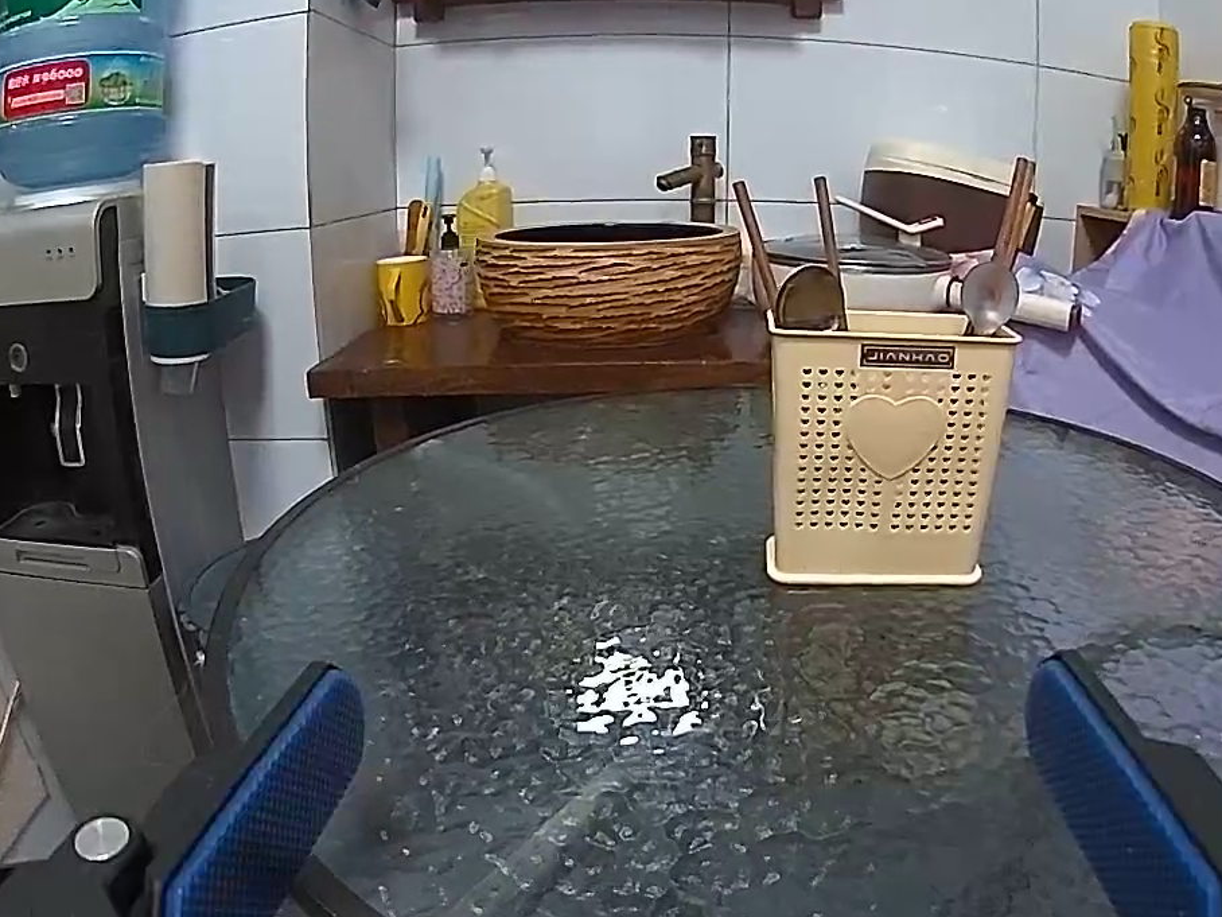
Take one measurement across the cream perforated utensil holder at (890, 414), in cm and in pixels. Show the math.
Real size ≈ 13.5 cm
Edges: (774, 446), (999, 448)
Size in the image = sqrt((999 - 774)^2 + (448 - 446)^2) = 225 px
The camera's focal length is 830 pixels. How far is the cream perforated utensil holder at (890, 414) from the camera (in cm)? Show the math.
Depth = focal length * real size / size in the image = 830 * 13.5 / 225 = 49.8 cm
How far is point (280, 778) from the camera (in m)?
0.09
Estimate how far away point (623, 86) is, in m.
1.38
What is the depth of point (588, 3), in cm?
132.6
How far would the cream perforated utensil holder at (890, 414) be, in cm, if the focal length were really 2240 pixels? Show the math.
Depth = focal length * real size / size in the image = 2240 * 13.5 / 225 = 134.4 cm
